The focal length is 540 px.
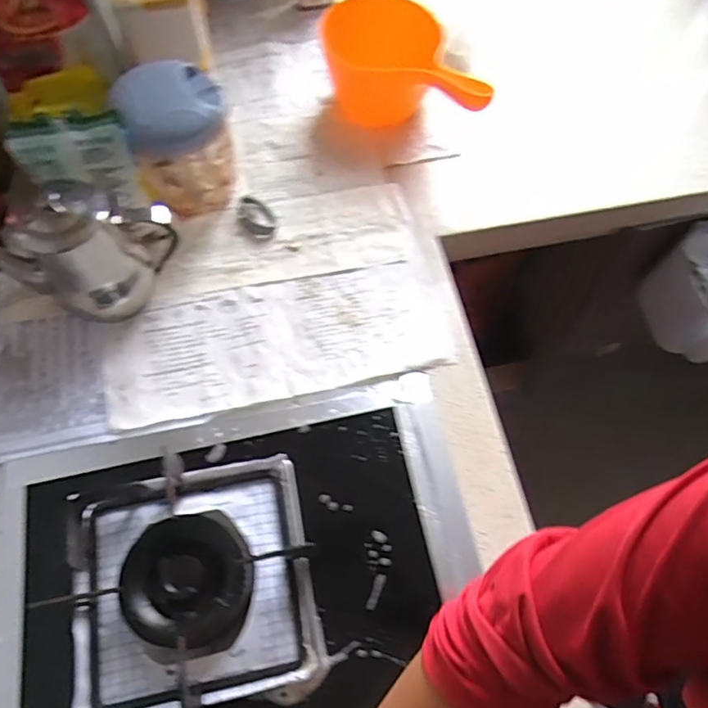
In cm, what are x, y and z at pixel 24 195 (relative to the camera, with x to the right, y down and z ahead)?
(-41.8, -19.5, 73.7)

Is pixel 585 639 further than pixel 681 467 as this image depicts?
No

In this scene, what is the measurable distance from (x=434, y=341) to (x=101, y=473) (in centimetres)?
37.4

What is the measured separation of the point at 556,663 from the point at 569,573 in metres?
0.049

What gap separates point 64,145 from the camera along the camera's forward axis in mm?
589

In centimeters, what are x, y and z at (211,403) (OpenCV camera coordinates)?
(-15.1, 5.6, 58.3)

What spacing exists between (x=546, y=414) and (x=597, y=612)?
1.446 m

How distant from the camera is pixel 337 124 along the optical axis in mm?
769

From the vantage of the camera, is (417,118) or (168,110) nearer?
(168,110)

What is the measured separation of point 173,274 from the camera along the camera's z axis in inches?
26.22

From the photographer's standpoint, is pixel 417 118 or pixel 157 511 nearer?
pixel 157 511

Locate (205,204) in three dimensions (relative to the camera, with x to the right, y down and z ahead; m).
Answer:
(-0.180, -0.178, 0.699)

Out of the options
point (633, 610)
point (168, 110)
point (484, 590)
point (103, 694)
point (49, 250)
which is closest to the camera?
point (633, 610)

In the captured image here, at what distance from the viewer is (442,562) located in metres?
0.487

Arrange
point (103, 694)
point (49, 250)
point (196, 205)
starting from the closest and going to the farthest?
point (103, 694), point (49, 250), point (196, 205)

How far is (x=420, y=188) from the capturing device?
0.734 m

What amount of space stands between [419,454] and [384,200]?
342mm

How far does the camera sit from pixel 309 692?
434mm

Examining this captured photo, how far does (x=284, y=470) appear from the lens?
0.526 metres

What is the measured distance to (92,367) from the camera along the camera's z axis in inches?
23.77

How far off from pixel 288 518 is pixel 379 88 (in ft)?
1.758

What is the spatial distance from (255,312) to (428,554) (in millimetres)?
330

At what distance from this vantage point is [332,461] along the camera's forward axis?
0.539m
